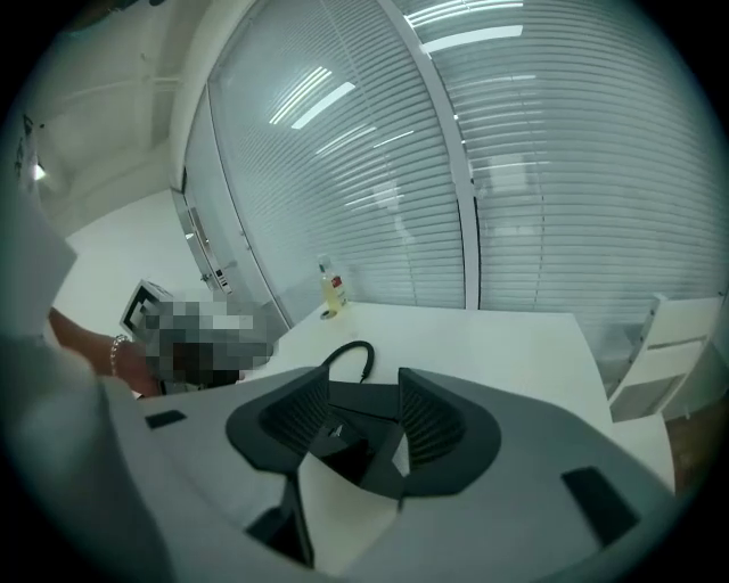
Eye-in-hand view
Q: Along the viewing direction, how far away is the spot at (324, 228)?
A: 23.0 inches, roughly.
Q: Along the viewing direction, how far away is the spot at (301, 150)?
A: 18.4 inches, roughly.
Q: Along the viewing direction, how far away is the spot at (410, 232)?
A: 17.4 inches, roughly.
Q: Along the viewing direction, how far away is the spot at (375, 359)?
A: 14.2 inches, roughly.
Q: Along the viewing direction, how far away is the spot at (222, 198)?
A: 33.4 inches, roughly.
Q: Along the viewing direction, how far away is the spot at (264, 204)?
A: 26.8 inches, roughly.
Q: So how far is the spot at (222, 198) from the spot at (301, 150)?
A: About 31.9 inches apart.
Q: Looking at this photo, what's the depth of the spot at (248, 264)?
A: Estimated at 40.2 inches.
